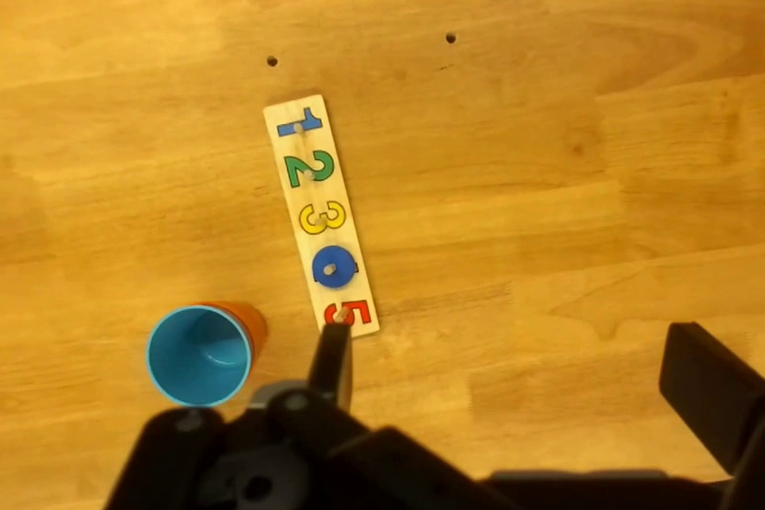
Give me the depth of the blue disc @ (x=335, y=268). -> 534 mm
Looking at this picture, how long is the wooden number peg board @ (x=307, y=193)? -> 205 mm
Set the gripper width for the wooden number peg board @ (x=307, y=193): how wide is it? -> 57 mm
From the orange cup @ (x=253, y=324), how far is the wooden number peg board @ (x=307, y=193)? -> 129 mm
